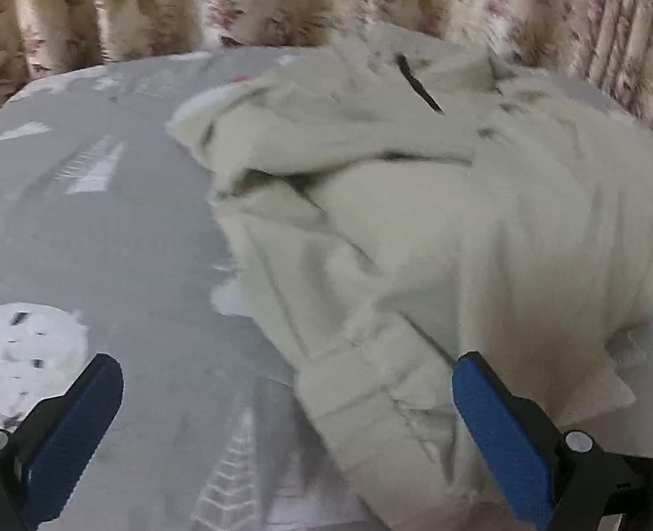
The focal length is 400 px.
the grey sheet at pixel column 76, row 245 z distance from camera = 23.1 cm
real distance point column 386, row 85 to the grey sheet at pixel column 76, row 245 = 33.4 cm
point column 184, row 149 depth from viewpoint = 31.8 cm
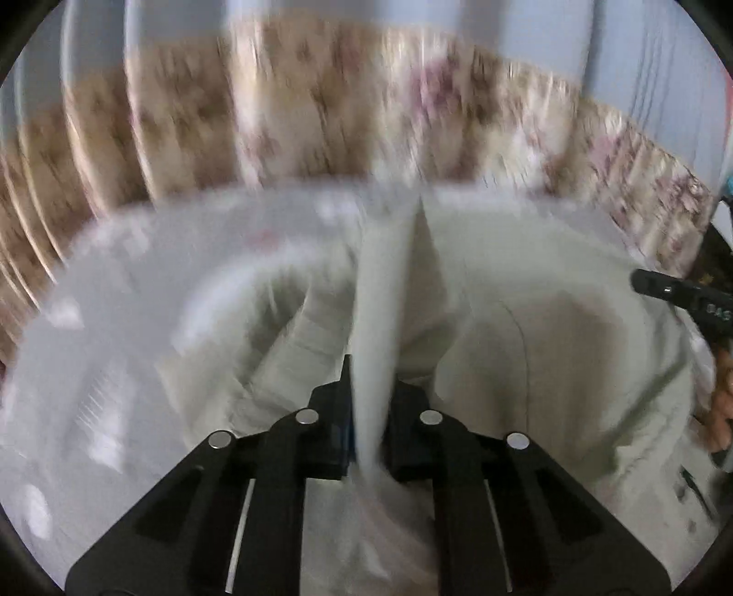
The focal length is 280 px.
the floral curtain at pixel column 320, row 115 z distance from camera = 35.3 cm
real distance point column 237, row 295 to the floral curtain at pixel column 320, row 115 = 29.8 cm
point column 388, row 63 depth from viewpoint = 33.5 cm
